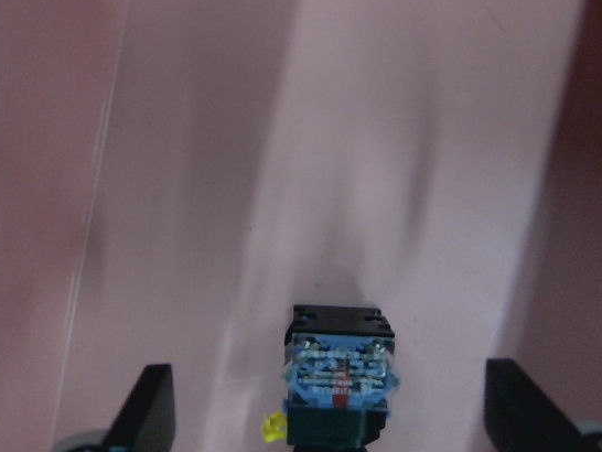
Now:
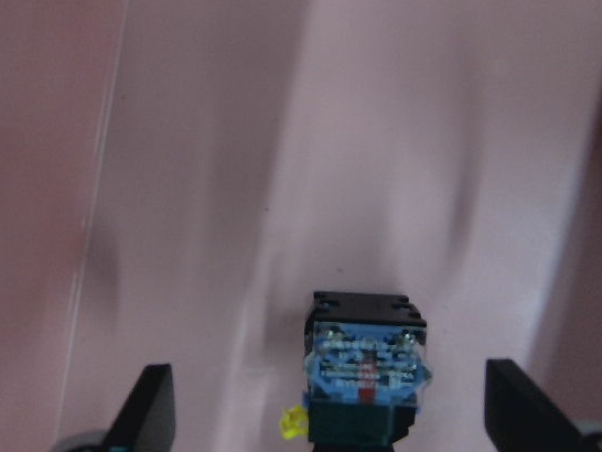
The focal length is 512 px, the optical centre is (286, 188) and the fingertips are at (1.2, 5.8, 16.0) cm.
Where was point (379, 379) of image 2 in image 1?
[352, 386]
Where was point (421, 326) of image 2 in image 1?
[390, 337]
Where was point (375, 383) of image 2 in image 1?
[348, 389]
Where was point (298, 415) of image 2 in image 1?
[278, 420]
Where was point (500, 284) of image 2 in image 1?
[464, 298]
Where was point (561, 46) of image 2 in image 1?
[518, 81]
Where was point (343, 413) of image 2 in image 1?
[319, 418]
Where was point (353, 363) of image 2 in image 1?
[328, 371]
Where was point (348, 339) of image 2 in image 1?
[324, 348]
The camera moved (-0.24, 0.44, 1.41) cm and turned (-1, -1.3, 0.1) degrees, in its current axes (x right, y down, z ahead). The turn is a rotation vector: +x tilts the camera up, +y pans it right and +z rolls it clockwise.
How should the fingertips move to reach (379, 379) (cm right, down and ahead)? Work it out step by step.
Match in image 1: (352, 386)
Lens distortion: small
With the camera's turn undone = (352, 386) rotated by (1, 1.3, -0.1) degrees = (364, 376)
Parallax in x = 364 - 379 = -15 px
Pixels from centre = 364 - 286 = 78 px
Depth = (focal length * move right - pixels from centre * move ahead) / parallax = (512 * (-0.24) - 78 * 1.41) / (-15) = (-122.88 - 109.98) / (-15) = -232.86 / (-15) = 15.5 cm
Right of the camera = (x - centre x) * depth / focal length = (379 - 286) * 15.5 / 512 = 2.8 cm
Down from the camera = (y - centre y) * depth / focal length = (379 - 188) * 15.5 / 512 = 5.8 cm
From the fingertips = (right, down, depth) - fingertips = (2.8, 5.8, 15.5) - (1.2, 5.8, 16.0) = (1.6, 0.0, -0.5) cm
If I closed now, would that point be between the fingertips? yes
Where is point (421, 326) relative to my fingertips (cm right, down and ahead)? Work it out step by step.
Match in image 1: (390, 337)
Lens distortion: small
With the camera's turn undone = (390, 337) rotated by (1, 1.3, -0.1) degrees = (402, 328)
Parallax in x = 402 - 421 = -19 px
Pixels from centre = 402 - 286 = 116 px
Depth = (focal length * move right - pixels from centre * move ahead) / parallax = (512 * (-0.24) - 116 * 1.41) / (-19) = (-122.88 - 163.56) / (-19) = -286.44 / (-19) = 15.1 cm
Right of the camera = (x - centre x) * depth / focal length = (421 - 286) * 15.1 / 512 = 4.0 cm
Down from the camera = (y - centre y) * depth / focal length = (326 - 188) * 15.1 / 512 = 4.1 cm
From the fingertips = (right, down, depth) - fingertips = (4.0, 4.1, 15.1) - (1.2, 5.8, 16.0) = (2.8, -1.7, -0.9) cm
If I closed now, would that point be between the fingertips? maybe
